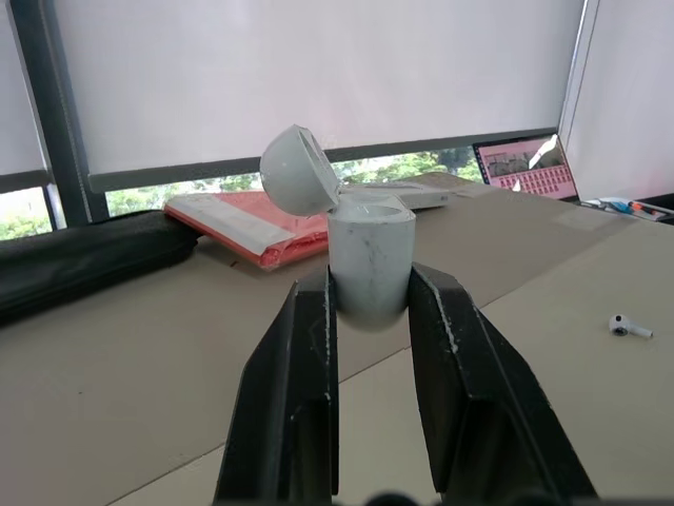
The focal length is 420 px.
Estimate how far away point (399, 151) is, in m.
0.889
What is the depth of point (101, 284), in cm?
36.3
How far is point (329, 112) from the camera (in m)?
0.799
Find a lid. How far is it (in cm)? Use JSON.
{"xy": [300, 183], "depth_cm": 9.4}
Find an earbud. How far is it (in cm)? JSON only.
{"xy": [621, 326], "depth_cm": 31.8}
